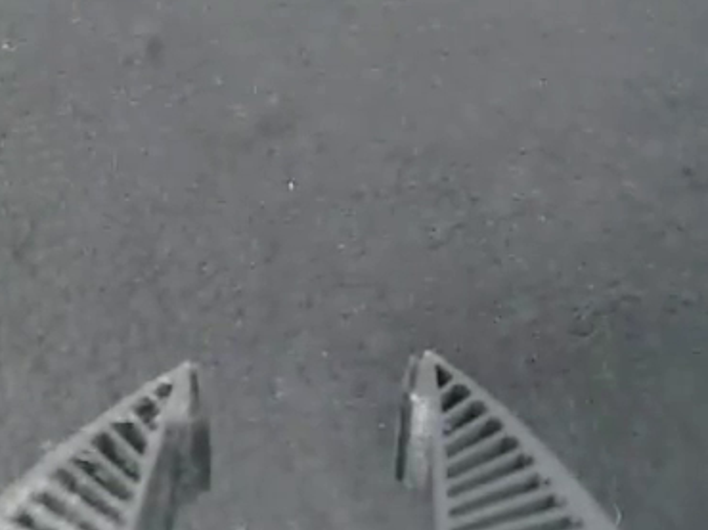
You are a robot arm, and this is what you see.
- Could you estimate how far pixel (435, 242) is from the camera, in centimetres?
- About 20.8 cm.
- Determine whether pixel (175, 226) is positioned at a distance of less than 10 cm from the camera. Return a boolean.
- False
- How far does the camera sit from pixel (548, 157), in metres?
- About 0.215 m.
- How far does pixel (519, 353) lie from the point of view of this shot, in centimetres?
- About 19.5 cm.
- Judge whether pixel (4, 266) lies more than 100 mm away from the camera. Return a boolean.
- True
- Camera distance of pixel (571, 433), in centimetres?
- About 18.7 cm.
